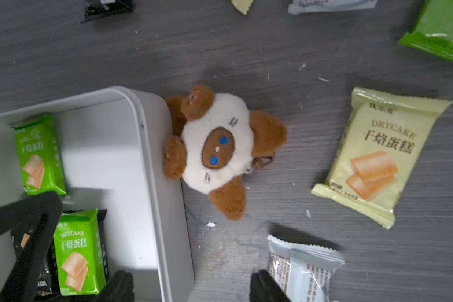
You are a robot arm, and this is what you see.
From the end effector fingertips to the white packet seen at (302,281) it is 13 cm.
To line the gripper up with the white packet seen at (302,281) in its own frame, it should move 8 cm to the right and 9 cm down.
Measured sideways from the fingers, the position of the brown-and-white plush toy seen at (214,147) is 1 cm to the right.
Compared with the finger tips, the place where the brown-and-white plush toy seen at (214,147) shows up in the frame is higher.
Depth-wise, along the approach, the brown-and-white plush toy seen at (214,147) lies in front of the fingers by 10 cm.
